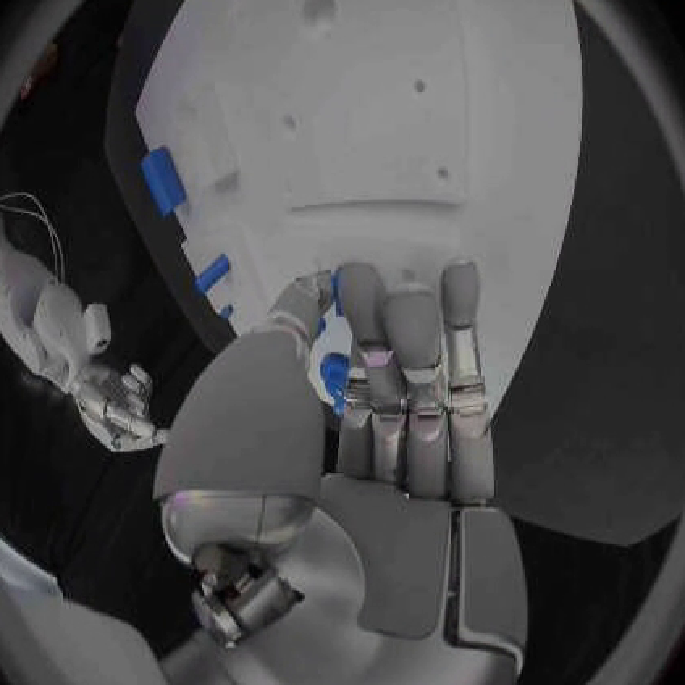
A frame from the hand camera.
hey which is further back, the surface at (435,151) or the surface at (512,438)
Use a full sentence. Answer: Ranking the surface at (435,151) and the surface at (512,438) by depth, the farther comes out as the surface at (512,438).
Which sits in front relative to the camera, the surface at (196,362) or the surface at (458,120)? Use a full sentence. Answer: Comparing the surface at (196,362) and the surface at (458,120), the smaller distance from the camera belongs to the surface at (458,120).
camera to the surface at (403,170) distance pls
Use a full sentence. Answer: Seen from the camera, the surface at (403,170) lies at a depth of 87 mm.
